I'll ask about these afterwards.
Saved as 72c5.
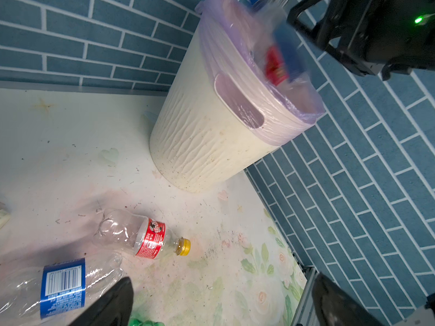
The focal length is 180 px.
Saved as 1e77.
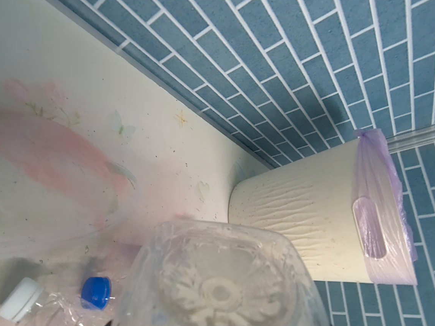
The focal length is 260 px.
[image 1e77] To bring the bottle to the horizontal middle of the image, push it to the right.
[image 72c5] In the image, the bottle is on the left.
